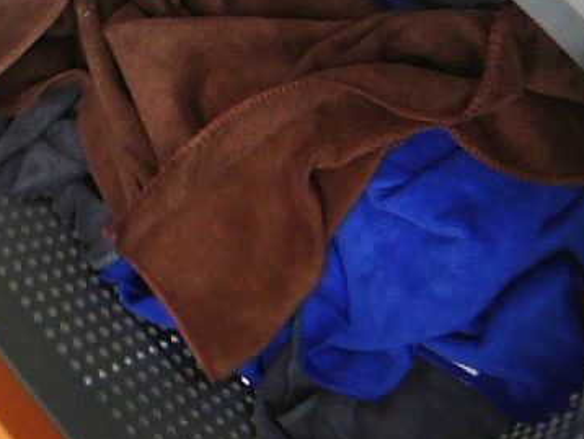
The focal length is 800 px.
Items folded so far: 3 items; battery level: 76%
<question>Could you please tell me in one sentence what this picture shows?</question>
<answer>The picture shows several soft cloths, in brown, bright blue and dark grey, piled in a grey perforated basket.</answer>
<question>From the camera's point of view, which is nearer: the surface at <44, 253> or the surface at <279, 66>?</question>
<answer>the surface at <279, 66></answer>
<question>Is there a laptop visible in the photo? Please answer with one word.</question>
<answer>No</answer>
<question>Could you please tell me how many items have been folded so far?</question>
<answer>So far, 3 items have been folded.</answer>
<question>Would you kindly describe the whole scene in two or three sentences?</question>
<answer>A grey basket with many small holes holds a loose heap of soft fabrics. A brown cloth with a stitched edge drapes over the top, with bright blue and dark grey fabrics beneath it. A patch of orange is visible at the lower left, outside the basket.</answer>
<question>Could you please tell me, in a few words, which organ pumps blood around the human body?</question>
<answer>The heart</answer>
